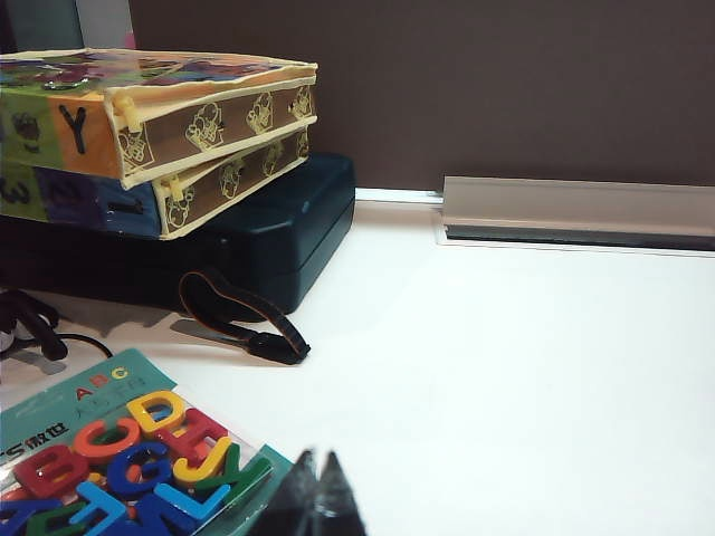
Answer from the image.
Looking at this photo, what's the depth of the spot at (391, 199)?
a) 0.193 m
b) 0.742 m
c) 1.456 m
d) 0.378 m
b
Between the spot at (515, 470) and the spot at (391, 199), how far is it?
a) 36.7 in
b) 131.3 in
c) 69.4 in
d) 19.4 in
d
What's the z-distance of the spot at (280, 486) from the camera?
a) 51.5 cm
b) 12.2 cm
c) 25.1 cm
c
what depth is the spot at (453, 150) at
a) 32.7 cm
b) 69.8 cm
b
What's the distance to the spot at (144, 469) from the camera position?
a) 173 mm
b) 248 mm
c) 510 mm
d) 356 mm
b
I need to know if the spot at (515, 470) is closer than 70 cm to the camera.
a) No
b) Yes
b
